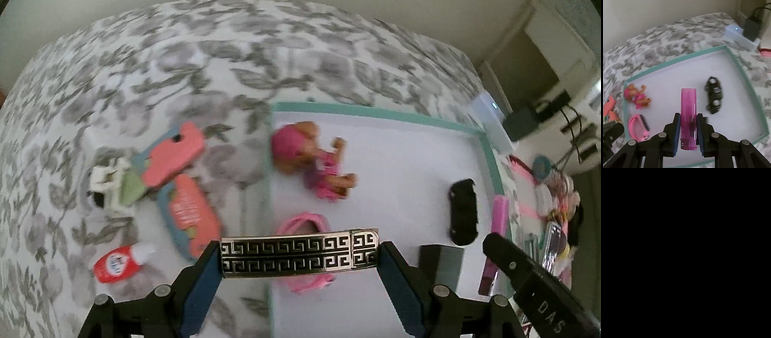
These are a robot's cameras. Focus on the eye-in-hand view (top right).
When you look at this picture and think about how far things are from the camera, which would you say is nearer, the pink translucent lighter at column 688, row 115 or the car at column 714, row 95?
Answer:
the pink translucent lighter
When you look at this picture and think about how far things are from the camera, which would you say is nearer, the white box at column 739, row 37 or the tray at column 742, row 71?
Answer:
the tray
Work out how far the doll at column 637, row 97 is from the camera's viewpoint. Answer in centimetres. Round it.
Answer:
21 centimetres
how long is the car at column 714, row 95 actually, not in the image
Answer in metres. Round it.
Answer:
0.07 metres
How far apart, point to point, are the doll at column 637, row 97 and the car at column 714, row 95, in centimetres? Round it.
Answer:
17 centimetres
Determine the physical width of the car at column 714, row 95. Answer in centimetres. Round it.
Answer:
3 centimetres
